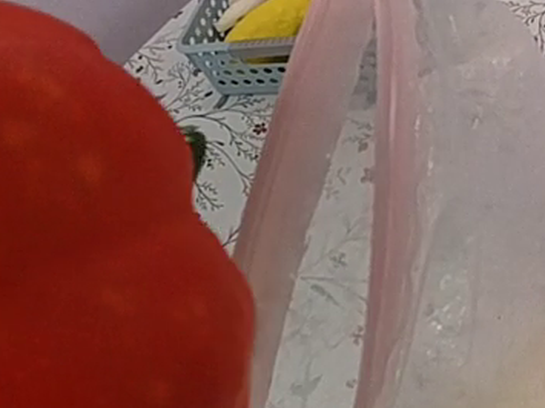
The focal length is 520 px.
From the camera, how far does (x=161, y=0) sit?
71.2 cm

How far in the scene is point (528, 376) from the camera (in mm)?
285

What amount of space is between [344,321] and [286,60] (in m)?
0.244

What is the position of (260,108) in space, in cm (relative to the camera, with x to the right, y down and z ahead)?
(-1.3, -9.6, 51.9)

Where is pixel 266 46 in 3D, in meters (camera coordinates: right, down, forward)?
(-0.007, -0.138, 0.449)

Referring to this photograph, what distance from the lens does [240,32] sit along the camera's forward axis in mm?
502

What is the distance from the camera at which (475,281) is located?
0.334m

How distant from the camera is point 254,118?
515 millimetres

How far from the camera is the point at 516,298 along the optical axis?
0.320 metres

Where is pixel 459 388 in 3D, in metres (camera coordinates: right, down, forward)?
(0.111, 0.110, 0.284)

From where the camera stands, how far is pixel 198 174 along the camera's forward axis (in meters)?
0.503

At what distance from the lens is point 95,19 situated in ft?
2.143

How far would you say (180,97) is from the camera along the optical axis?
22.68 inches
